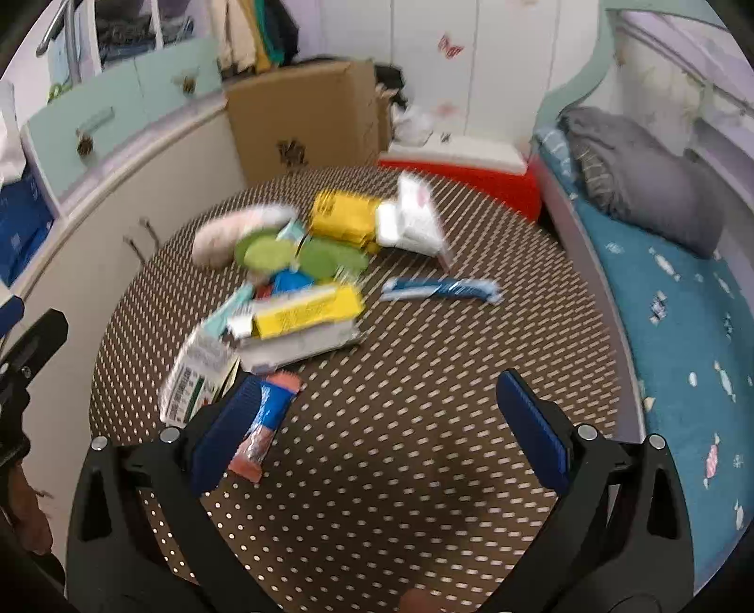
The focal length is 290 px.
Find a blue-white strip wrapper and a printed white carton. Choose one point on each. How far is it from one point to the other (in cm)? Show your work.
Blue-white strip wrapper: pixel (440, 289), depth ≈ 25.0 cm
Printed white carton: pixel (195, 378), depth ≈ 16.9 cm
Gap across the image ≈ 19.3 cm
Depth gap = 25.0 − 16.9 = 8.1 cm
Distance = √(gap across the image² + depth gap²) = √(19.3² + 8.1²) = 20.9 cm
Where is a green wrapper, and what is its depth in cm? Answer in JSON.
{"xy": [301, 254], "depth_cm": 26.0}
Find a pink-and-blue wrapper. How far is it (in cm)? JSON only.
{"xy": [263, 424], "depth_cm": 16.7}
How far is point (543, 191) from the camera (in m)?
1.160
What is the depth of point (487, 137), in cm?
130.2
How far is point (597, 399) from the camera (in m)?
0.177
